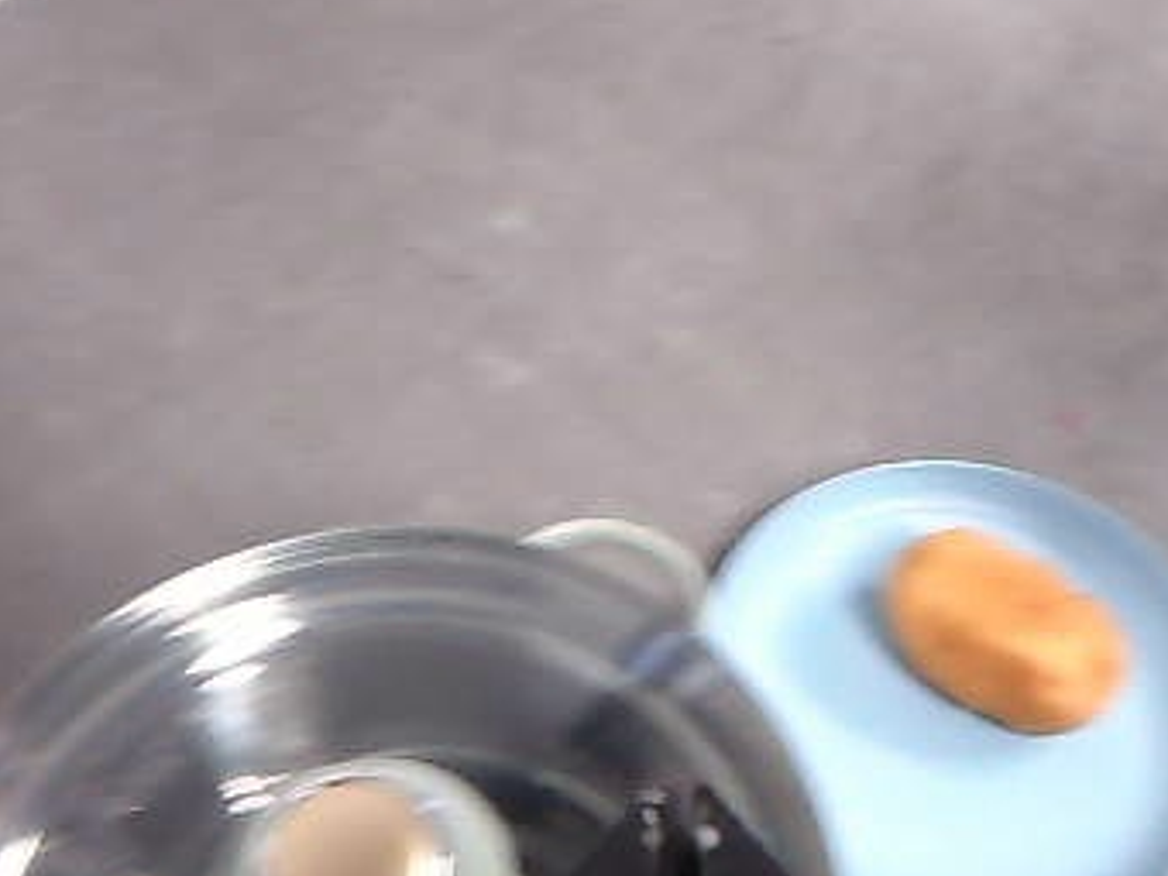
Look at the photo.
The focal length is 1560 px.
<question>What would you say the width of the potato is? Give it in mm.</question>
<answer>62</answer>
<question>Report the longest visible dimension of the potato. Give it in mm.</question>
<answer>97</answer>
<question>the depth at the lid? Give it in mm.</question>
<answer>430</answer>
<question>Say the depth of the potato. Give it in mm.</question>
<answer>567</answer>
